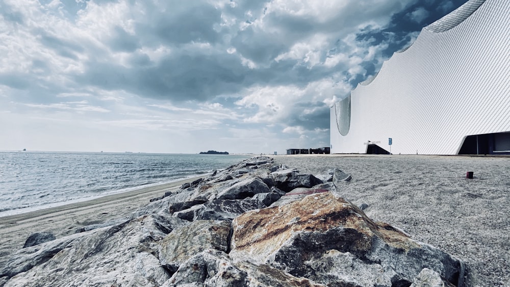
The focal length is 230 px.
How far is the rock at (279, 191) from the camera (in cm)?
552.3
